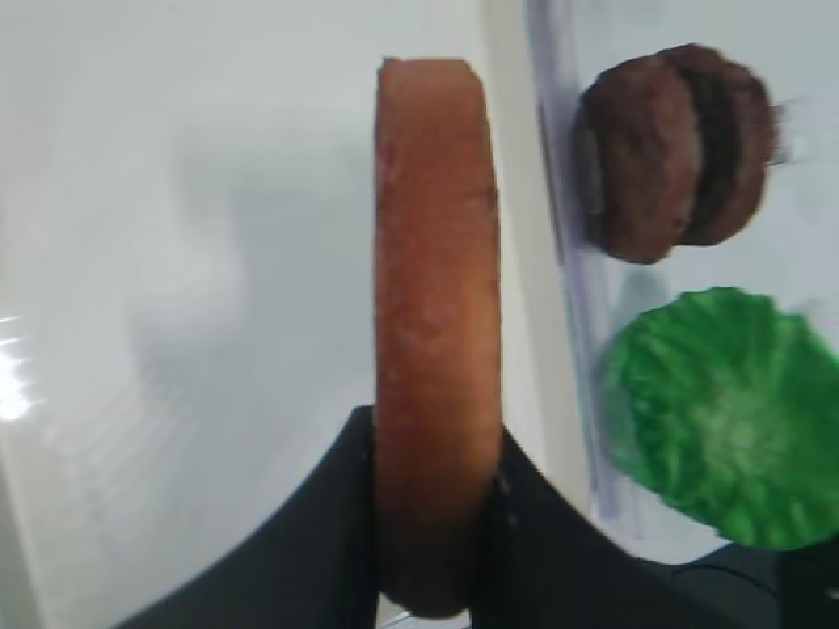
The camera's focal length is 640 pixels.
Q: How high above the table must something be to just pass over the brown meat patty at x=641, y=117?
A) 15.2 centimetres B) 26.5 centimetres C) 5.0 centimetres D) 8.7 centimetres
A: D
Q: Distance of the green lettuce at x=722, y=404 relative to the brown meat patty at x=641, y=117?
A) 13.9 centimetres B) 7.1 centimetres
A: A
